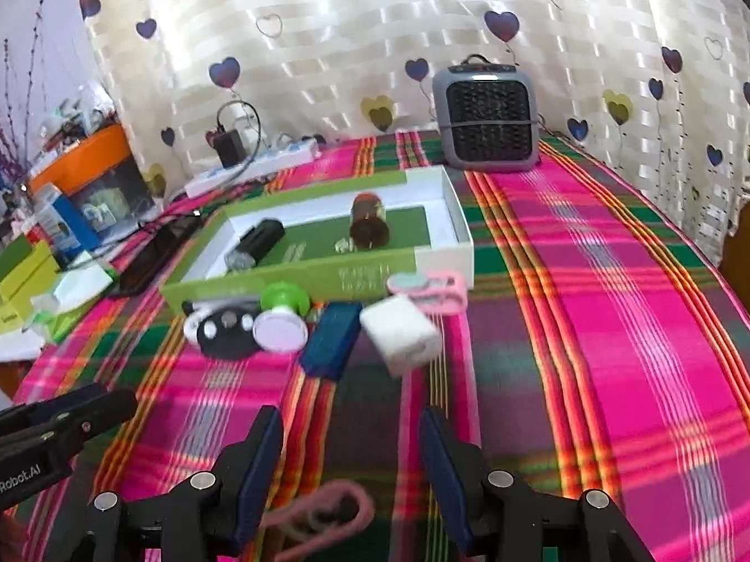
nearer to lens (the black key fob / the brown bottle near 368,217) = The black key fob.
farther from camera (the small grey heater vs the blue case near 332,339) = The small grey heater.
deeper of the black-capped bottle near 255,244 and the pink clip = The black-capped bottle.
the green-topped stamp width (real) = 2.6 cm.
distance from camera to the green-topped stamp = 19.4 cm.
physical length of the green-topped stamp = 4.5 cm.
